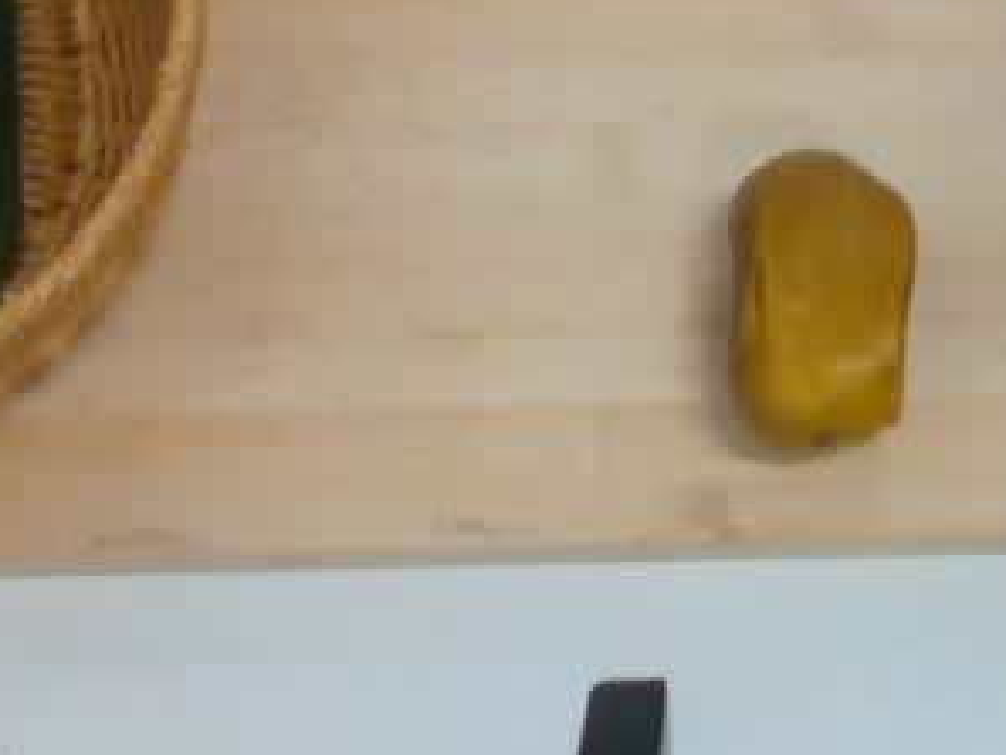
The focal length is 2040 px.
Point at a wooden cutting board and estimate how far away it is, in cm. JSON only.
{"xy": [543, 25], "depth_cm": 66.9}
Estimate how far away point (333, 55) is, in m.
0.661
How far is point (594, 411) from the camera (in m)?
0.626
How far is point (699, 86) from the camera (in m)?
0.664
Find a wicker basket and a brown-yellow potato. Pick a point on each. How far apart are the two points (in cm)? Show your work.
Wicker basket: at (110, 99), depth ~ 64.6 cm
Brown-yellow potato: at (821, 306), depth ~ 59.2 cm
Difference across the image ~ 23.2 cm
Depth difference = 64.6 - 59.2 = 5.4 cm
Distance = sqrt(difference across the image**2 + depth difference**2) = sqrt(23.2**2 + 5.4**2) = 23.8 cm
